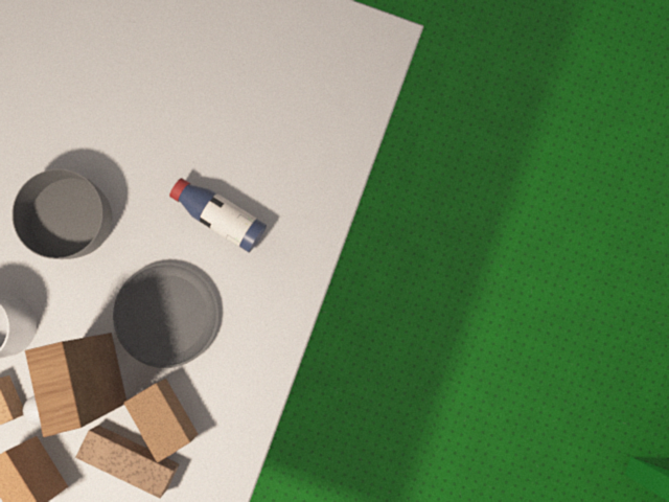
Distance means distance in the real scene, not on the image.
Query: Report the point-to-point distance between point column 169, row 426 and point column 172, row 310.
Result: 15.4 cm
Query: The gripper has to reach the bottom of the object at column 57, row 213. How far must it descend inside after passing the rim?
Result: 5.2 cm
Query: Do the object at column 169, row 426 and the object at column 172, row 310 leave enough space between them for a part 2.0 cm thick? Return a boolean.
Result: false
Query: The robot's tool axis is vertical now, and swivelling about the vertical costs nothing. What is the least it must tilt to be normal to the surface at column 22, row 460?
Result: 90 deg
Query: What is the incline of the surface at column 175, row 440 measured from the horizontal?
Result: 0 deg
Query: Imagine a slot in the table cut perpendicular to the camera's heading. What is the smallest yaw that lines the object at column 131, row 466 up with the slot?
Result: 25 deg
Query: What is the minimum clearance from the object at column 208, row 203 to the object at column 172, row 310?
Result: 5.9 cm
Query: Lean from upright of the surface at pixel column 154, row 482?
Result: 90 deg
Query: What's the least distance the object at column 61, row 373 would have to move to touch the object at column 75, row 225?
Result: 10.3 cm
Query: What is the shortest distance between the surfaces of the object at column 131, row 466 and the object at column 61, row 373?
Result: 1.8 cm
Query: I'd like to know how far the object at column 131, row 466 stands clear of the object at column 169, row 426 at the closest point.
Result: 0.6 cm
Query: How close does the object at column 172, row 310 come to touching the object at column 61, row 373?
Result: 0.8 cm
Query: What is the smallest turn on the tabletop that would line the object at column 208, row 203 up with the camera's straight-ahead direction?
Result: 62 deg
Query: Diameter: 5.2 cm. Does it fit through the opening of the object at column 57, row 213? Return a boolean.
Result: true
